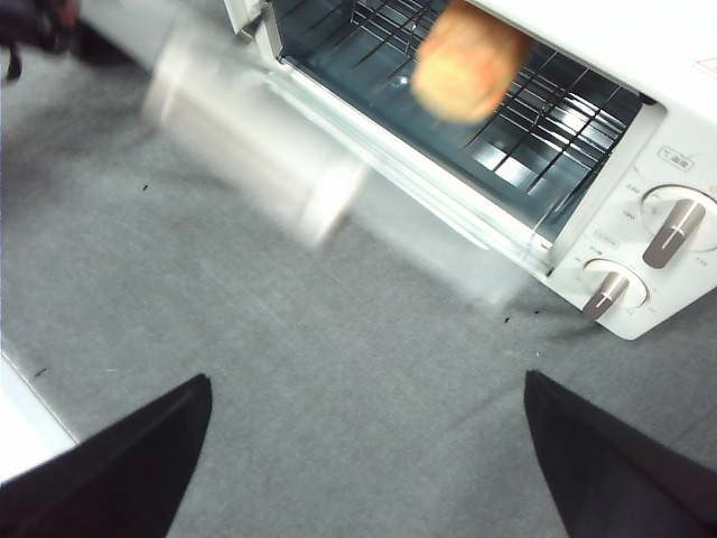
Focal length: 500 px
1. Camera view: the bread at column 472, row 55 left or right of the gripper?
Right, that's it.
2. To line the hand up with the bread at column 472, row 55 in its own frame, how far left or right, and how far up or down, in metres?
The gripper should go 0.054 m right and 0.080 m up.
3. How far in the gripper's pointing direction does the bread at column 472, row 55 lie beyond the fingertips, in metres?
Around 0.181 m to go.
